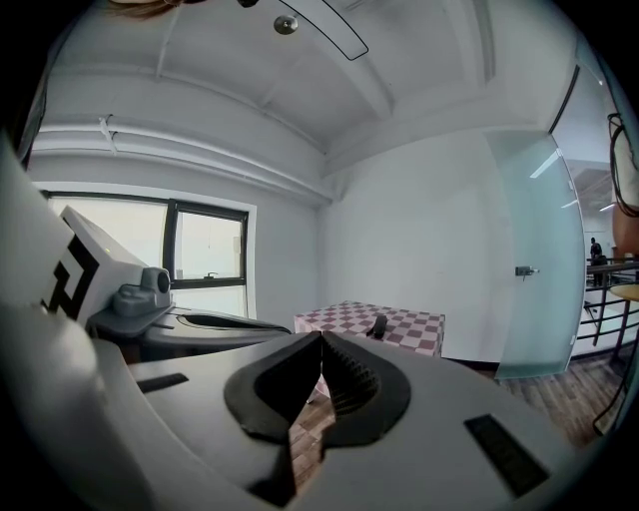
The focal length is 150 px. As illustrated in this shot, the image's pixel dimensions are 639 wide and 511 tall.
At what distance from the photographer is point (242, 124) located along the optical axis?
1.357 meters

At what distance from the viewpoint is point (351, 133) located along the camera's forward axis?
2058 millimetres

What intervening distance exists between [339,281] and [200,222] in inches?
74.95

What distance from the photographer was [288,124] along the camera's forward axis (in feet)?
5.923

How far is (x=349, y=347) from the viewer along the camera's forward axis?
2.99 inches

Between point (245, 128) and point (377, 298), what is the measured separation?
2620 millimetres

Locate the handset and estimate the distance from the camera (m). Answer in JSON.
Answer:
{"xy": [377, 325], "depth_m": 0.672}

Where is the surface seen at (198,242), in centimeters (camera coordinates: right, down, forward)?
(-137.5, -15.7, 141.0)

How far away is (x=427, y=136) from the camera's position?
1.291 meters

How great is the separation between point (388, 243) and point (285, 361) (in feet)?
5.762

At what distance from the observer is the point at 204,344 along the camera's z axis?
0.207ft

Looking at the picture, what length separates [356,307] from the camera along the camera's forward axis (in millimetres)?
1130

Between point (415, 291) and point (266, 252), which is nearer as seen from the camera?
point (415, 291)

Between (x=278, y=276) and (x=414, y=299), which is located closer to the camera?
(x=414, y=299)

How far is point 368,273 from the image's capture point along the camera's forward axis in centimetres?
177.6

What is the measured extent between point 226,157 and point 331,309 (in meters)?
1.570

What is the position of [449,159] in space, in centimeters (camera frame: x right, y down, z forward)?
(133.7, -101.0, 112.2)
